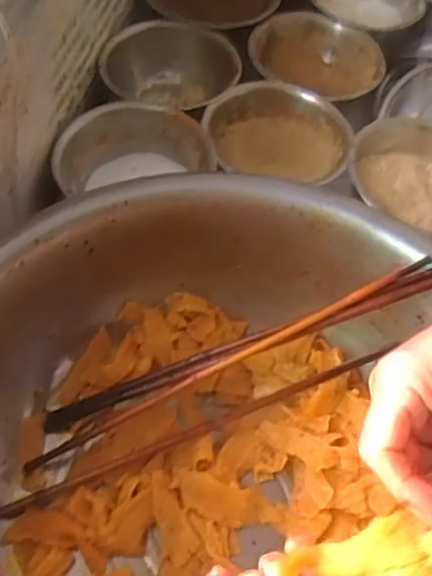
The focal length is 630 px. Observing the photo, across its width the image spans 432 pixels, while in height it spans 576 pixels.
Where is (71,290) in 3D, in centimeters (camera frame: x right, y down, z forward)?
(-14.0, 0.2, 61.0)

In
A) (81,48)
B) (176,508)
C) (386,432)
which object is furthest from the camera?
(81,48)

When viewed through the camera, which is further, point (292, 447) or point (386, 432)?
point (292, 447)

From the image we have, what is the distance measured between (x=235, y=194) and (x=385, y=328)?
8.46 inches

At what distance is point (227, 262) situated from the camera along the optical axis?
0.670 meters

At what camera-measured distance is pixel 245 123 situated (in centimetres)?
82.0

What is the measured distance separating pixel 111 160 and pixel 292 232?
279 mm

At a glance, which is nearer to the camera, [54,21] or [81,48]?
[54,21]

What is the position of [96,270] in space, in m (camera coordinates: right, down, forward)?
(-0.117, -0.018, 0.611)

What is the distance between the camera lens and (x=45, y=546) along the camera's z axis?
55.3 cm

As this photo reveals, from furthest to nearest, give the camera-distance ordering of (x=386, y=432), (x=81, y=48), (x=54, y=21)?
(x=81, y=48)
(x=54, y=21)
(x=386, y=432)

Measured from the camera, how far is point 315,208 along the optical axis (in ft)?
1.992

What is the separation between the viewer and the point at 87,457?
1.977 feet

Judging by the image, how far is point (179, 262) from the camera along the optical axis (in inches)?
25.96

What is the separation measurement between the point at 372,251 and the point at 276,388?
0.163 m

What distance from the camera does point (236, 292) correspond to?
27.32 inches

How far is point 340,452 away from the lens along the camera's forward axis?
1.987ft

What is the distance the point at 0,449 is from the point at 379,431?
15.67 inches

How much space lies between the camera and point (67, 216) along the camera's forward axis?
56.6 centimetres

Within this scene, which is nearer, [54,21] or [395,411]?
[395,411]

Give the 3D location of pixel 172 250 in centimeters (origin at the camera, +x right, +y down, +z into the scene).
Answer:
(-4.5, -3.9, 64.3)

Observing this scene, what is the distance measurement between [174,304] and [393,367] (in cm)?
36.7

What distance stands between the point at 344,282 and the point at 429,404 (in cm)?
33.5
